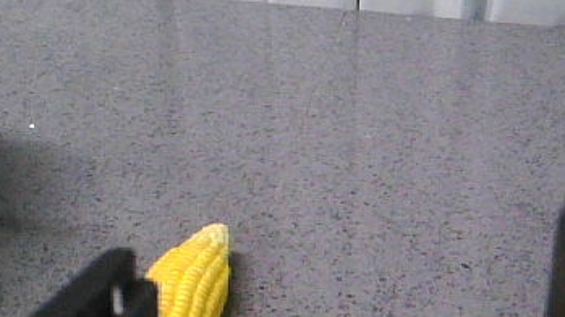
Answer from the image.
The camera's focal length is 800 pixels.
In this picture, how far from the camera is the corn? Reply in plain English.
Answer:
From the viewpoint of this photo, the corn is 39.1cm away.
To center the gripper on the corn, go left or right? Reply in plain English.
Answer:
The corn lies to the gripper's left.
